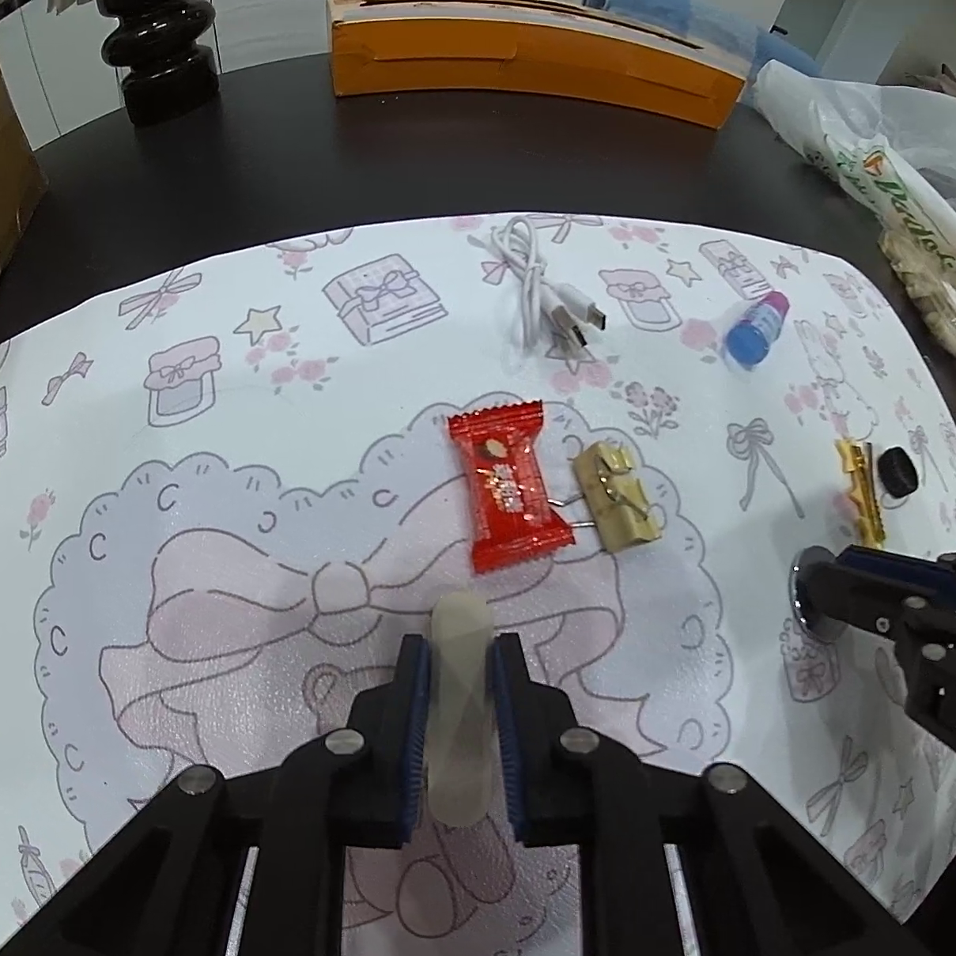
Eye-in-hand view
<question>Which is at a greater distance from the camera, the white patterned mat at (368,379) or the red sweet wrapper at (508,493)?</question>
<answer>The white patterned mat.</answer>
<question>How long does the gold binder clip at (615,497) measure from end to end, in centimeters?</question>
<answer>Approximately 3.2 centimeters.</answer>
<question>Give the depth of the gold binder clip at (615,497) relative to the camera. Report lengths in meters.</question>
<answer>Approximately 0.135 meters.</answer>
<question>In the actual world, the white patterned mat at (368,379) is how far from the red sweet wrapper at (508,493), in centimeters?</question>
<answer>Approximately 6.1 centimeters.</answer>
